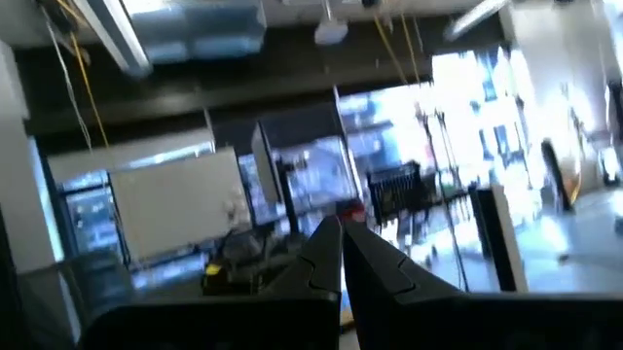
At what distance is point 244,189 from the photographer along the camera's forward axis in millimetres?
3448

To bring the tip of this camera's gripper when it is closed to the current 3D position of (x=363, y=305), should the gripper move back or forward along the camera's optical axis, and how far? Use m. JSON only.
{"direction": "back", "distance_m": 0.033}

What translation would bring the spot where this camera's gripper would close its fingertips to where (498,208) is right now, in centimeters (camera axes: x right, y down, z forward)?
(117.4, 20.5, 193.9)

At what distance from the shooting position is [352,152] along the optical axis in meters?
3.971

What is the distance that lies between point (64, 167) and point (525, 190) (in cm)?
553.9

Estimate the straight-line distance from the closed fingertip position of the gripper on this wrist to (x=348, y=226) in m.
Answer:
0.013

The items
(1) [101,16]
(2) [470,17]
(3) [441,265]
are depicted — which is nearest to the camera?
(1) [101,16]

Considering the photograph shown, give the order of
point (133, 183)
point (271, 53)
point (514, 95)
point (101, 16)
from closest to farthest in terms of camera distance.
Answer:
point (101, 16) < point (133, 183) < point (271, 53) < point (514, 95)

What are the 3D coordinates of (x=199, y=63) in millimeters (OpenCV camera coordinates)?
(-1319, -1233, 3486)

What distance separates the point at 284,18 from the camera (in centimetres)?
359.7

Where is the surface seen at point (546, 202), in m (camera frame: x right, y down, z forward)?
(3.041, 0.377, 4.150)

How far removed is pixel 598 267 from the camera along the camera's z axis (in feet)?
8.101

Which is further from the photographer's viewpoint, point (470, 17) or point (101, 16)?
point (470, 17)

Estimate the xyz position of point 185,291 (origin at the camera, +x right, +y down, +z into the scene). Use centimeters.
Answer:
(-54.5, 48.2, 129.1)

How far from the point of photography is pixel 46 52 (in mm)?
3124

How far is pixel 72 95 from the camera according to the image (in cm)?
315.1

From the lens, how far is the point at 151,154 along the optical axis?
337.3 centimetres

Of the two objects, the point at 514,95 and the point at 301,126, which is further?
the point at 514,95

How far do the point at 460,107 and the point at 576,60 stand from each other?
153.2cm

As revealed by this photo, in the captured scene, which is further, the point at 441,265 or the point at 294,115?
the point at 294,115

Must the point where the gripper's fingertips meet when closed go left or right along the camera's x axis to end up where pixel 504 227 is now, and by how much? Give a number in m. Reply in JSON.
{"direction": "right", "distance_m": 1.215}

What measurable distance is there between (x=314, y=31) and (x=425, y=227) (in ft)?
9.122

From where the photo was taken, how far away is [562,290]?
229.6cm

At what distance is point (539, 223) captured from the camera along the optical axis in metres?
3.848

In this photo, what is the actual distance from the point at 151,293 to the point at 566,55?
17.409 ft

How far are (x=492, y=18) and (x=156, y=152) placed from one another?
4.893 metres

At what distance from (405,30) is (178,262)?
12.981 ft
